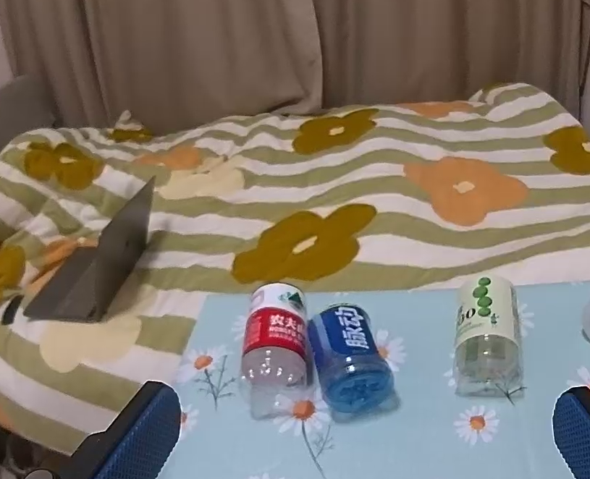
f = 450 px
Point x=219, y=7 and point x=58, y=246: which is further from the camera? The more distant is point x=219, y=7.
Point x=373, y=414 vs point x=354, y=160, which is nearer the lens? The closer one is point x=373, y=414.
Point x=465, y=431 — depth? It's about 0.344 m away.
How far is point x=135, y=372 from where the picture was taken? About 0.737 m.
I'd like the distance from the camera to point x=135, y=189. About 1.146 m.
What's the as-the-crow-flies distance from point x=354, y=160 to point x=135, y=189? Around 0.587 m.
